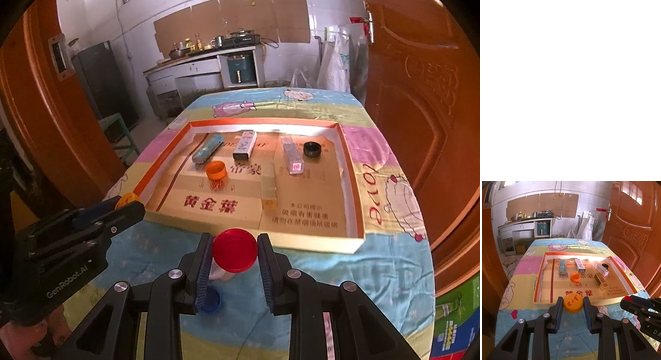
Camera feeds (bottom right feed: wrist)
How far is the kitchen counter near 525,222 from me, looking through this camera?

About 1.234 m.

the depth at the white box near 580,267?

About 0.295 m.

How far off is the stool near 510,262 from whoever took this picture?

About 0.954 m.

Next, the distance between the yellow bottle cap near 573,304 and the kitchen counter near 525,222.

About 1.724 m.

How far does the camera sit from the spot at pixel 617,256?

About 0.470 m.

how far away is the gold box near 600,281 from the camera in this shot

About 0.246 m.

